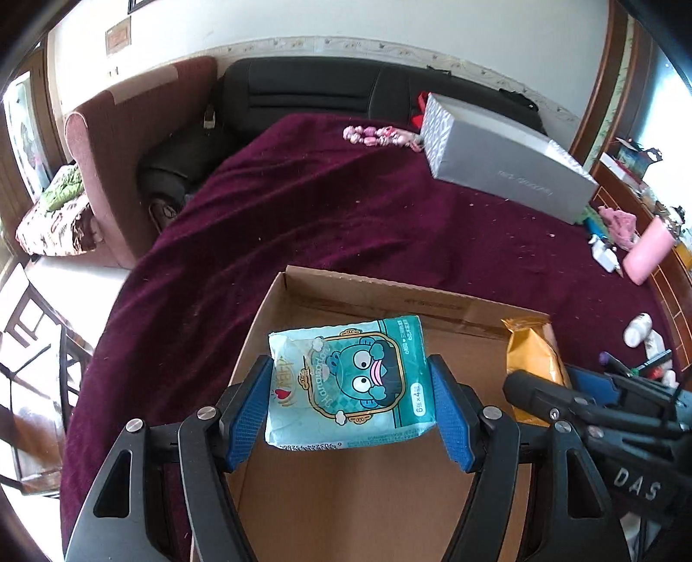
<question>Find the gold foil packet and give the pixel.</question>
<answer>(532, 350)</answer>
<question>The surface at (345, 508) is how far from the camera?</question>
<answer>11.0 centimetres</answer>
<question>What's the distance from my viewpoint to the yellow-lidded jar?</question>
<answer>I can't answer that: there isn't a yellow-lidded jar in the photo.</answer>
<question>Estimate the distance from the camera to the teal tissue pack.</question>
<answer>9.9 centimetres</answer>
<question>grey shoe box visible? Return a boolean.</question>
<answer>true</answer>
